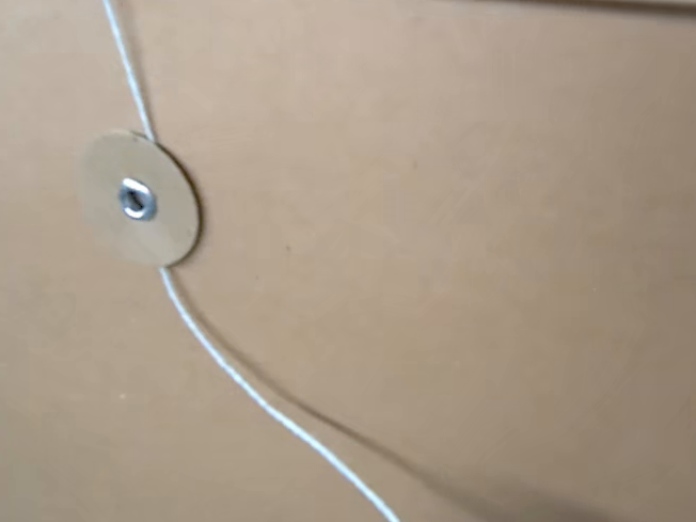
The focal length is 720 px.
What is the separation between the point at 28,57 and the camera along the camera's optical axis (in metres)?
0.125

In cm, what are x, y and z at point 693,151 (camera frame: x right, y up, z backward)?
(4.1, 1.2, -8.2)

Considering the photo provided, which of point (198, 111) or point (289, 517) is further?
point (289, 517)

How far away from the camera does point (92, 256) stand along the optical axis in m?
0.137

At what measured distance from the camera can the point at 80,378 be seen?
6.06 inches

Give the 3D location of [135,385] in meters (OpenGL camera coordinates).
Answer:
(-0.041, -0.022, -0.147)

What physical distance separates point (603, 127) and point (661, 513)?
0.053 m

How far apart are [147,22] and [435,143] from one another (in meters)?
0.049

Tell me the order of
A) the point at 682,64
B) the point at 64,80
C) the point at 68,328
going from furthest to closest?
1. the point at 68,328
2. the point at 64,80
3. the point at 682,64

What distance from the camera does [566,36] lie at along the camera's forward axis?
0.083 metres

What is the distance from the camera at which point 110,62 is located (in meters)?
0.117

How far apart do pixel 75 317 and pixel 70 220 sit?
0.020 m

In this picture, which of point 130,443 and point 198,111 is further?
point 130,443

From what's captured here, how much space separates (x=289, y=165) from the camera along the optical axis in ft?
0.359

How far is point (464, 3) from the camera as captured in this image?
87 mm

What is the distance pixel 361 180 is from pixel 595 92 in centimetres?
3.6

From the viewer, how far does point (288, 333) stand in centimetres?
12.3

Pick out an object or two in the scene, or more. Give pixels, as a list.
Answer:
- white string (235, 383)
